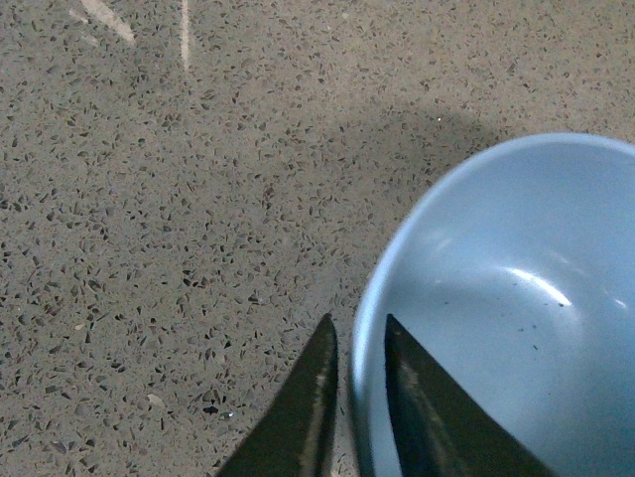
The spot at pixel [130, 271] has a depth from the camera of 0.127 metres.
Along the camera's viewing axis, the spot at pixel [368, 79] is 0.163 metres out.
The depth of the spot at pixel [202, 338] is 0.127 metres.
The spot at pixel [410, 159] sits 0.158 metres from the camera.
